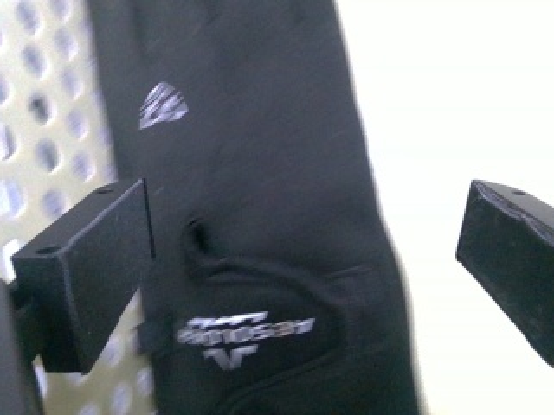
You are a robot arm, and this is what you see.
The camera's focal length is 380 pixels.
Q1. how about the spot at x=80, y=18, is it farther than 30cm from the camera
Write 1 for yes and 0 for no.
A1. 0

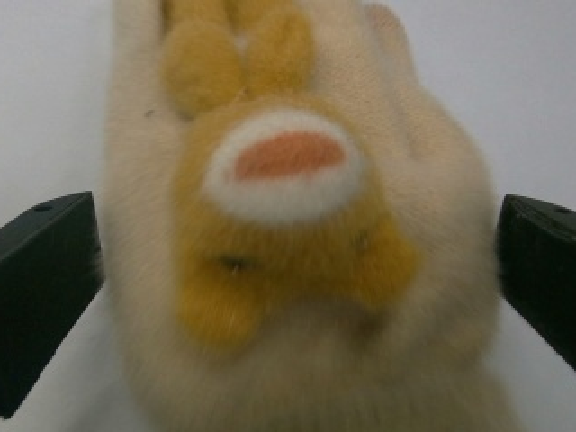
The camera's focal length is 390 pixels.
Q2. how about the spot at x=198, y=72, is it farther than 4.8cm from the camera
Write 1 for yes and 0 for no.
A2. 1

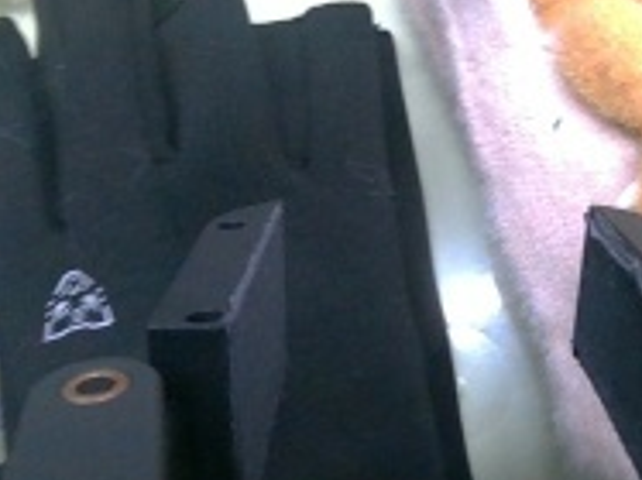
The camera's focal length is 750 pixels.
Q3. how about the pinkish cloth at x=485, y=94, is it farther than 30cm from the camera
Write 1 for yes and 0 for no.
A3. 0

